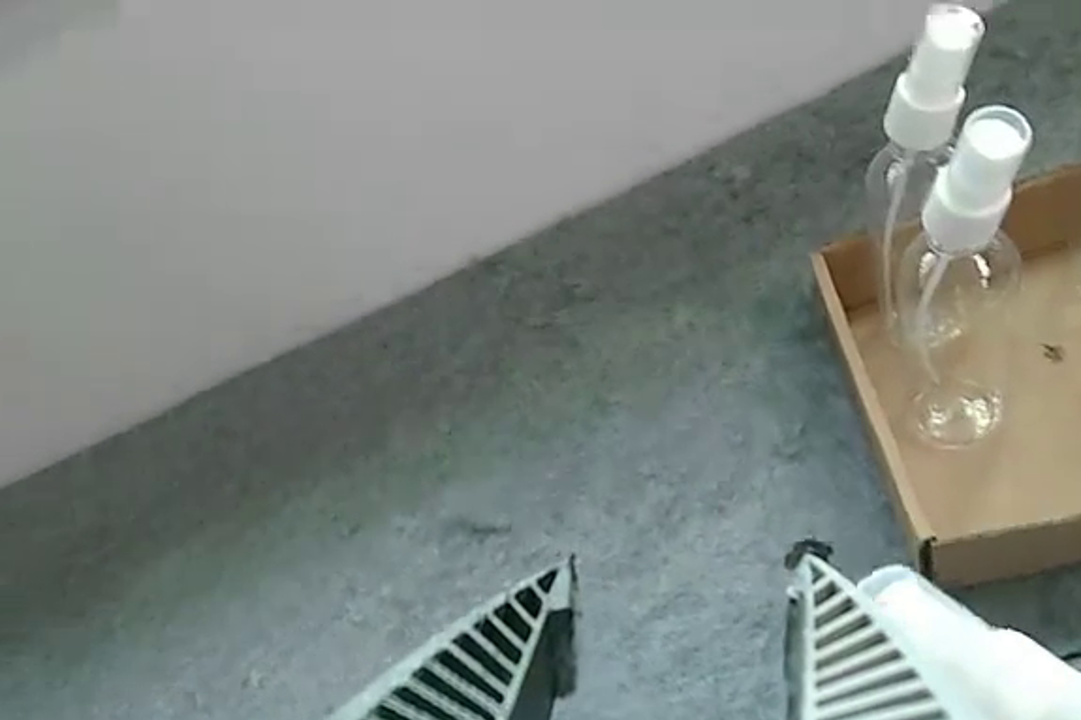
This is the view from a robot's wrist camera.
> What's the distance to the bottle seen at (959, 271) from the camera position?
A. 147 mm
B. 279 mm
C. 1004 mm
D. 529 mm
B. 279 mm
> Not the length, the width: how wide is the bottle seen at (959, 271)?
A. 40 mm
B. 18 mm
A. 40 mm
